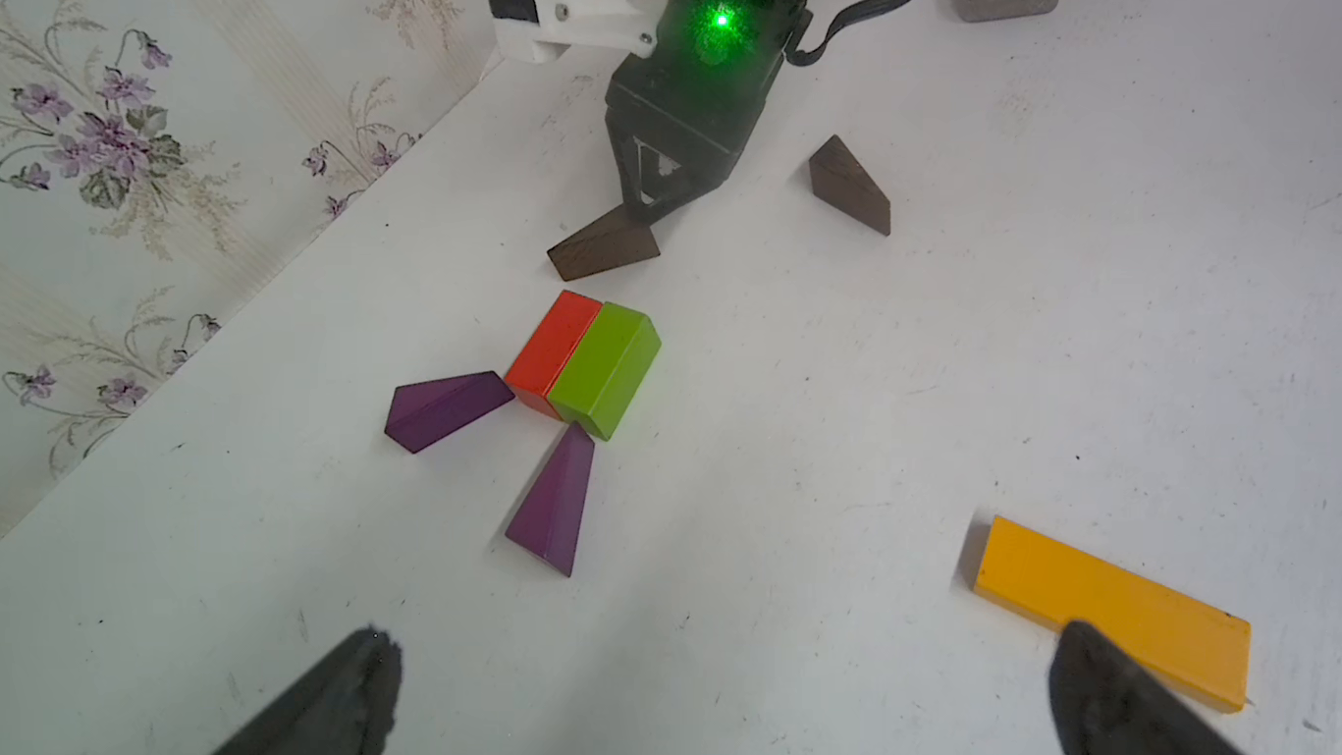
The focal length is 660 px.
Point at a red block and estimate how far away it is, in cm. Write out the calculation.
Location: (548, 351)
Endpoints: (531, 406), (570, 292)
Size in pixels = sqrt((570 - 531)^2 + (406 - 292)^2) = 120 px
Actual size: about 6.3 cm
Depth = focal length * actual size / size in pixels = 660 * 6.3 / 120 = 34.6 cm
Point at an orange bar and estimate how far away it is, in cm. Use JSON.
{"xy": [1039, 576], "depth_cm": 26.3}
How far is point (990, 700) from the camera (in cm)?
25.5
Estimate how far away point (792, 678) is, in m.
0.273
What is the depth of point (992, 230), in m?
0.378
